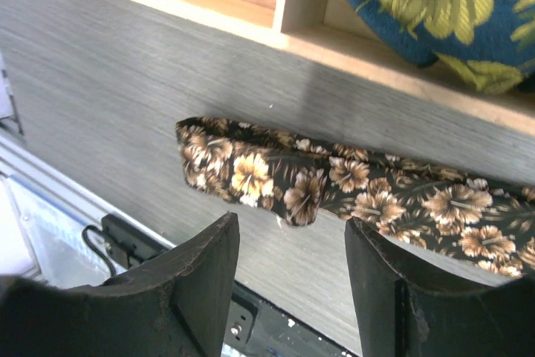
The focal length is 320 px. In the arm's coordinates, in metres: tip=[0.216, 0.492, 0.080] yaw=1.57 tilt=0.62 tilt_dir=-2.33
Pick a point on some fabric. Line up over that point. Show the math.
Fabric: at (517, 230)
Going straight down, the gripper lands at: (316, 195)
Error right in the picture ≈ 0.096 m
Error up in the picture ≈ -0.008 m
Picture right, in the arm's axes = (cos(yaw), sin(yaw)) = (cos(1.57), sin(1.57)) = (0.001, 1.000)
Picture up, in the arm's axes = (-sin(yaw), cos(yaw)) = (-1.000, 0.001)
Move = error right × picture right + error up × picture up = 0.096 × (0.001, 1.000) + (-0.008) × (-1.000, 0.001) = (0.008, 0.096) m
New position = tip + move = (0.216, 0.492) + (0.008, 0.096) = (0.224, 0.588) m
Length of the move = √(0.008² + 0.096²) = 0.096 m
Lined up already (within 0.02 m)? 0.096 ≥ 0.02, so no
